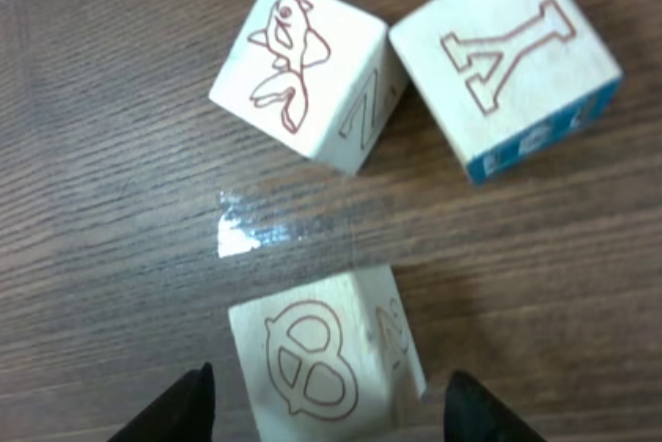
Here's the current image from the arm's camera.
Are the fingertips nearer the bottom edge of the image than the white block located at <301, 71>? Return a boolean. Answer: True
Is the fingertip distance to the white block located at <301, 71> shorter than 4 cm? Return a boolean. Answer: False
